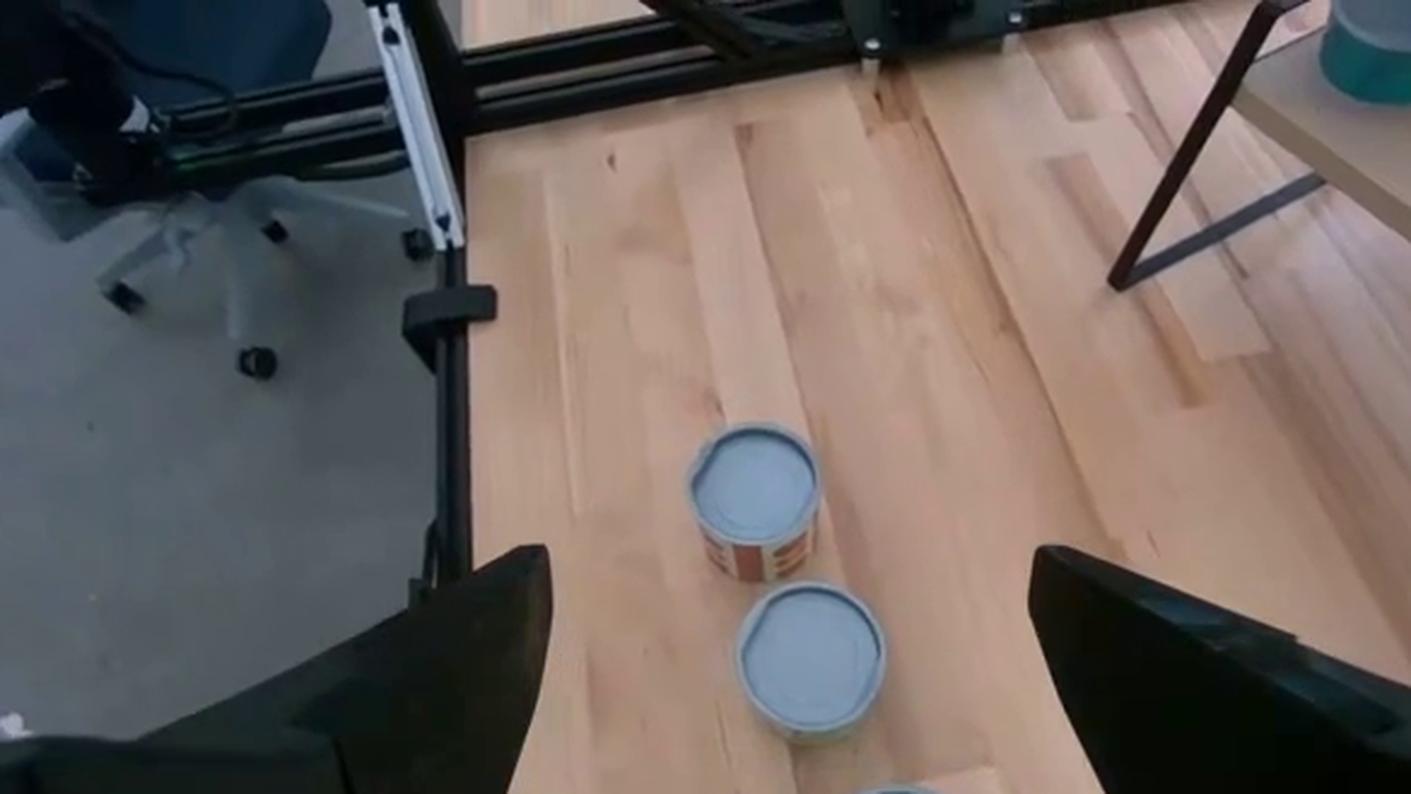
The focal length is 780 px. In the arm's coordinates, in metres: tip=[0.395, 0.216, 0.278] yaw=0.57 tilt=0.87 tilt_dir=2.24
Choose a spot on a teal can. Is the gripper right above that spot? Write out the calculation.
Teal can: pixel (1407, 49)
Spot straight below the gripper: (824, 778)
Offset right in the picture ≈ 0.246 m
Offset up in the picture ≈ 0.249 m
Picture right, in the arm's axes = (cos(yaw), sin(yaw)) = (cos(0.57), sin(0.57)) = (0.842, 0.540)
Picture up, in the arm's axes = (-sin(yaw), cos(yaw)) = (-0.540, 0.842)
Move = offset right * picture right + offset up * picture up = 0.246 * (0.842, 0.540) + 0.249 * (-0.540, 0.842) = (0.073, 0.342) m
New position = tip + move = (0.395, 0.216) + (0.073, 0.342) = (0.468, 0.558) m
Distance to move = sqrt(0.073^2 + 0.342^2) = 0.350 m
Lined up (within 0.02 m)? 0.350 >= 0.02, so no
